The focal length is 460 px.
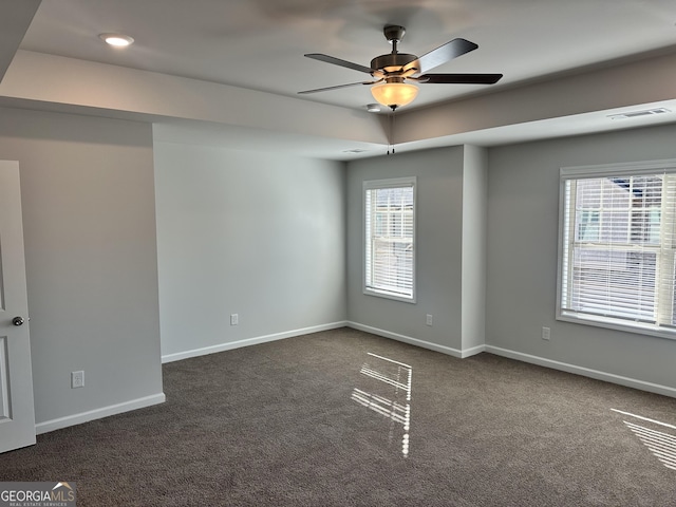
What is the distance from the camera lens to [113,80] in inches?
130

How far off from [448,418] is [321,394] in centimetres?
114

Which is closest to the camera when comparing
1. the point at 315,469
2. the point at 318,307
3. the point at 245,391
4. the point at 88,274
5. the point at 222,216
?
the point at 315,469

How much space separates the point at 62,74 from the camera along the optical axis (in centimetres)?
310

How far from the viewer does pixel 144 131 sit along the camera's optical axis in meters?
3.73

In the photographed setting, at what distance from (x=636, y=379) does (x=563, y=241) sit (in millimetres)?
1421

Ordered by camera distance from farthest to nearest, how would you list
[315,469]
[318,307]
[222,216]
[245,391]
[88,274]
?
[318,307] > [222,216] > [245,391] > [88,274] > [315,469]

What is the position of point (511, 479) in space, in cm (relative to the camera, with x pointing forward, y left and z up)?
(276, -105, -136)

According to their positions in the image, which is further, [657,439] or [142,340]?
[142,340]

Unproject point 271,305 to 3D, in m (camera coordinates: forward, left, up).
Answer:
(5.84, 0.84, -0.67)

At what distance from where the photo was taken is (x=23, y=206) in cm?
326

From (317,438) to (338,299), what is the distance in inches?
132

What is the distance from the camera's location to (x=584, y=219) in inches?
177

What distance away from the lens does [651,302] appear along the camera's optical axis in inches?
161

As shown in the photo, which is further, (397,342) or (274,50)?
(397,342)

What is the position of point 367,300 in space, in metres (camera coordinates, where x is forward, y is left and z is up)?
(6.31, -0.40, -0.65)

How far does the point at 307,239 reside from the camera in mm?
6160

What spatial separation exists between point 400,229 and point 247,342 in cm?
237

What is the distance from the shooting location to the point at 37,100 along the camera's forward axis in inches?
120

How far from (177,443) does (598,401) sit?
342 centimetres

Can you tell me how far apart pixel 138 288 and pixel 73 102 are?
4.85 feet

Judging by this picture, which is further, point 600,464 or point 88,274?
point 88,274

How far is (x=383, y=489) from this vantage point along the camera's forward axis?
2660mm
